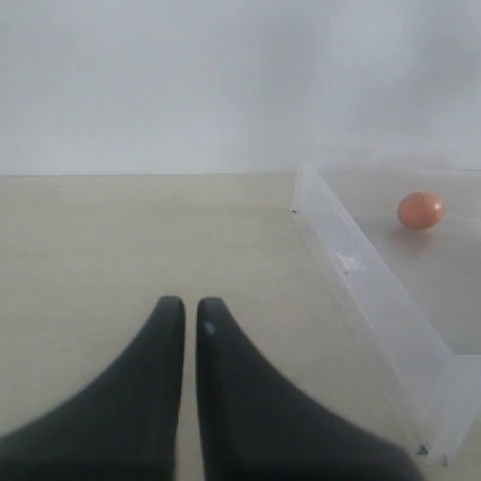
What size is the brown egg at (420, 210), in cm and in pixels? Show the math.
Real size ~ 4.1 cm
Edges: (420, 192), (420, 229)
Size in the image = 229 - 192 = 37 px
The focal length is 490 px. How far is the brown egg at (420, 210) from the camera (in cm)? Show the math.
Depth = focal length * real size / size in the image = 490 * 4.1 / 37 = 54.3 cm
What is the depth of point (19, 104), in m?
0.63
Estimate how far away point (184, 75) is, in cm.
63.3
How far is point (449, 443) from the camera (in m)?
0.29
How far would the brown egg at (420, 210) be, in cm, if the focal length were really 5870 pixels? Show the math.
Depth = focal length * real size / size in the image = 5870 * 4.1 / 37 = 650.5 cm
